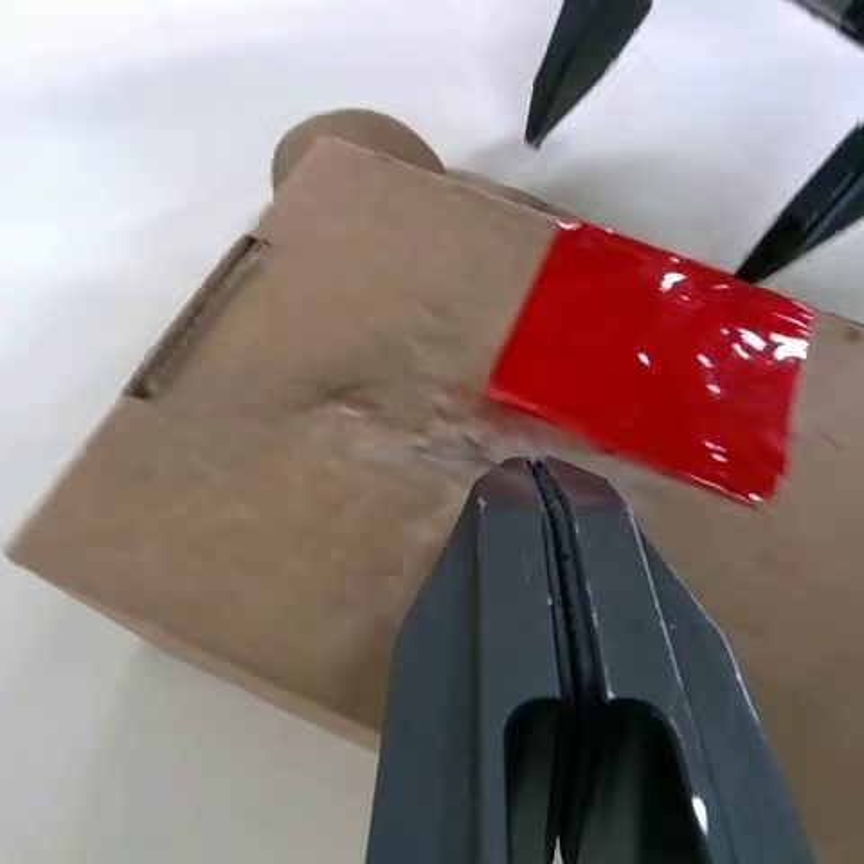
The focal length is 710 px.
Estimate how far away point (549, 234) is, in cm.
12.7
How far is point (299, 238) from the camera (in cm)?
12.2
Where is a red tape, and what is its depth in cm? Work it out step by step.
Position in the image: (647, 351)
Edges: (526, 305), (791, 410)
Apparent size = √((791 − 526)² + (410 − 305)²) = 285 px
True size ≈ 4.6 cm
Depth = focal length × true size / apparent size = 710 × 4.6 / 285 = 11.5 cm
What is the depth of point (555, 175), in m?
0.207
